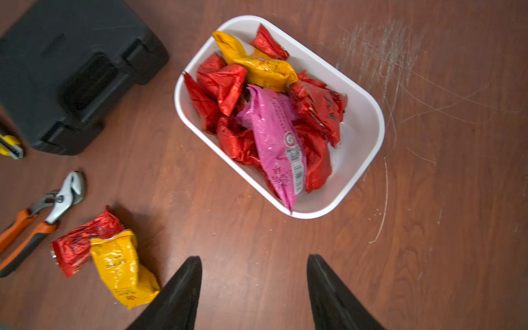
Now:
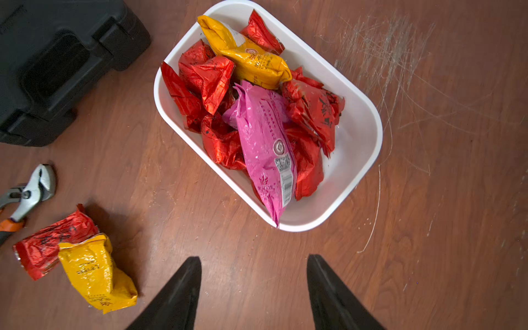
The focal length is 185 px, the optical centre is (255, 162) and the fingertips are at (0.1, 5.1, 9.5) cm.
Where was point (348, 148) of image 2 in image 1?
[353, 142]
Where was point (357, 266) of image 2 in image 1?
[370, 256]
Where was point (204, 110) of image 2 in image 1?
[220, 112]
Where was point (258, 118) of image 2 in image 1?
[270, 113]
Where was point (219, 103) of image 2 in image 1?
[233, 106]
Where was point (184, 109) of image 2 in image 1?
[203, 111]
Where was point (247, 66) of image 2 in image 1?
[257, 72]
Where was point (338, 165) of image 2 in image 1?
[344, 159]
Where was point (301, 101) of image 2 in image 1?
[307, 98]
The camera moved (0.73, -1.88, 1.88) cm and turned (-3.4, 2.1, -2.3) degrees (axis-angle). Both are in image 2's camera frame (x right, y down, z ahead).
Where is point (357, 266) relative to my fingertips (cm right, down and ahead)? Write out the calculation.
Match in image 1: (370, 256)
Lens distortion: small
With the camera's turn undone = (370, 256) rotated by (3.4, -2.1, 2.3) degrees = (354, 245)
Shift in y = 245 − 266 = -21 px
Pixels from centre = 245 − 162 = 83 px
Depth = (focal length × move down − pixels from centre × move ahead) / shift = (185 × (-1.88) − 83 × 1.88) / (-21) = (-347.8 − 156.04) / (-21) = -503.84 / (-21) = 24.0 cm
Right of the camera ≈ 13.3 cm
Down from the camera ≈ 12.7 cm
Offset = (right, down, depth) − fingertips = (13.3, 12.7, 24.0) − (0.1, 5.1, 9.5) = (13.2, 7.6, 14.5) cm
If I closed now, would that point be between the fingertips? no
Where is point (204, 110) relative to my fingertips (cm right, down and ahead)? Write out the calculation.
Match in image 1: (220, 112)
Lens distortion: small, but non-square pixels can throw off triangulation
Depth by eye ≈ 21.2 cm
Right of the camera ≈ -5.8 cm
Down from the camera ≈ -5.6 cm
Offset = (right, down, depth) − fingertips = (-5.8, -5.6, 21.2) − (0.1, 5.1, 9.5) = (-5.9, -10.7, 11.7) cm
If I closed now, would that point be between the fingertips? no
